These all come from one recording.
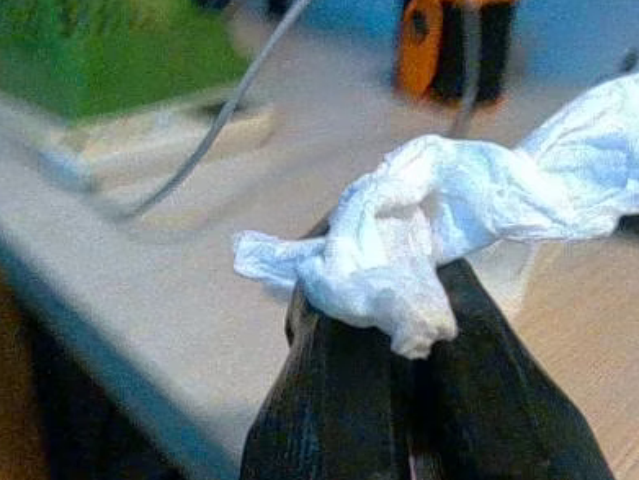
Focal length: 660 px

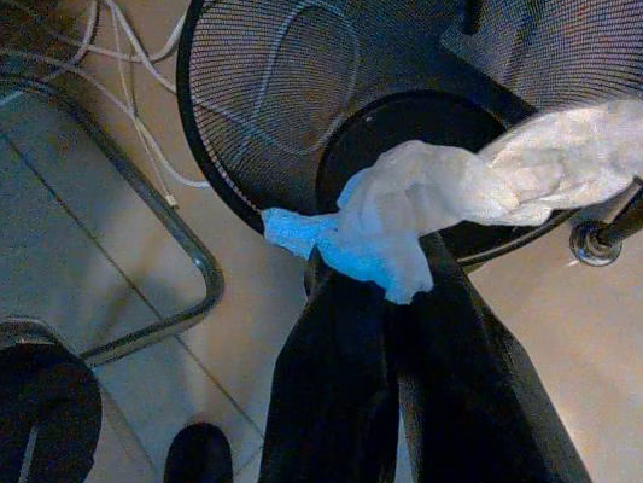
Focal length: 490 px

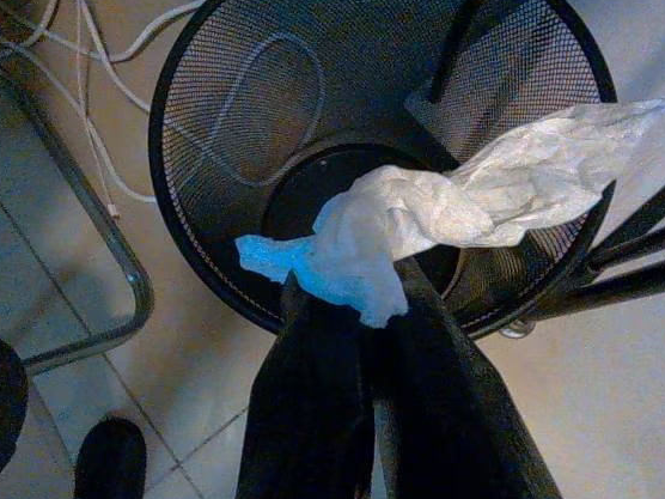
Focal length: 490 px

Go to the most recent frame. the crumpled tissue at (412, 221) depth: 0.081 meters
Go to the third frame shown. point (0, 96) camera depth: 0.580 meters
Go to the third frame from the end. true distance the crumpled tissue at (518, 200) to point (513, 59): 0.508 meters
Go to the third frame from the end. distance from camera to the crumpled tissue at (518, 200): 0.084 meters
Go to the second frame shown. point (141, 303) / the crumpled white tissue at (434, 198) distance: 0.548 meters
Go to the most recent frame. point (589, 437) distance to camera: 0.481 meters
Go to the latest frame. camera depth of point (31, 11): 0.598 meters
